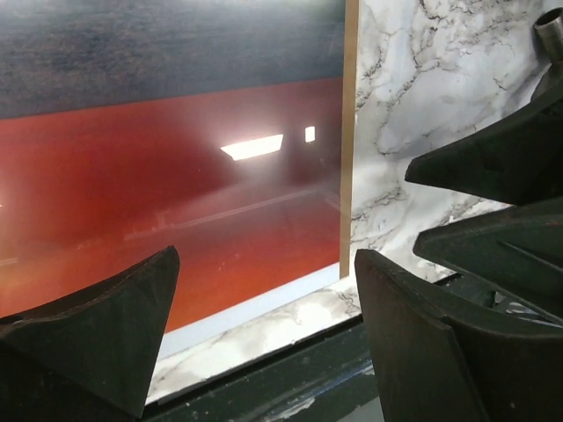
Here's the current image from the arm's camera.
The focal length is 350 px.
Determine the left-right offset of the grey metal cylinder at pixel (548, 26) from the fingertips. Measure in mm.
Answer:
211 mm to the right
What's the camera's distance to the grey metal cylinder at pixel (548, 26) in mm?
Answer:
265 mm
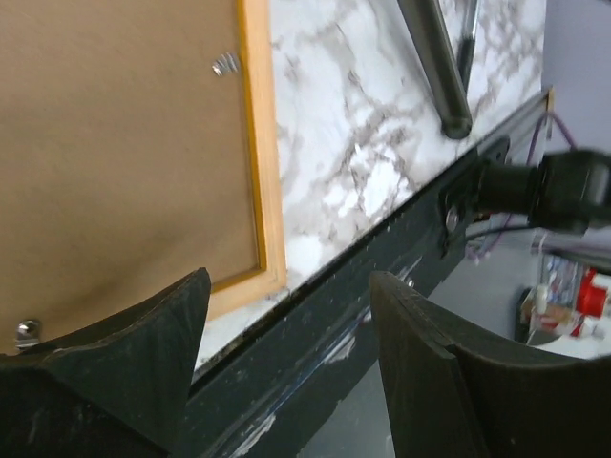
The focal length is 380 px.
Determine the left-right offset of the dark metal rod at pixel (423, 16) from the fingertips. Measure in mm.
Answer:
92 mm to the right
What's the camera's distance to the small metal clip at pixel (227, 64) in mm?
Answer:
187 mm
